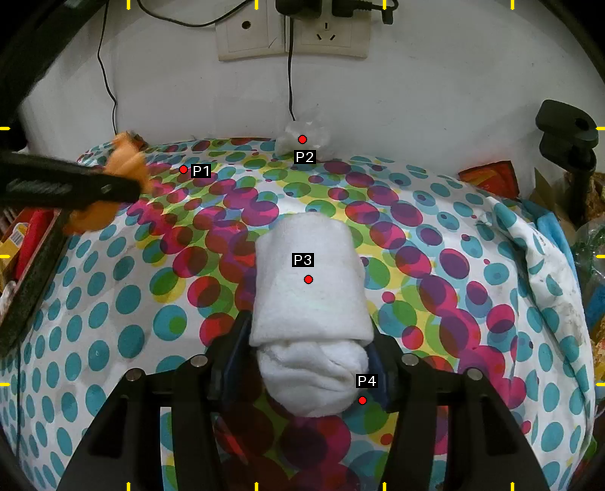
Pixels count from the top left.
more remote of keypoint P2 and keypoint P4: keypoint P2
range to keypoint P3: 0.088 metres
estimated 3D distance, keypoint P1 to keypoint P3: 0.233 metres
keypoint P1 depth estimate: 0.236 metres
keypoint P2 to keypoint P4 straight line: 0.225 metres
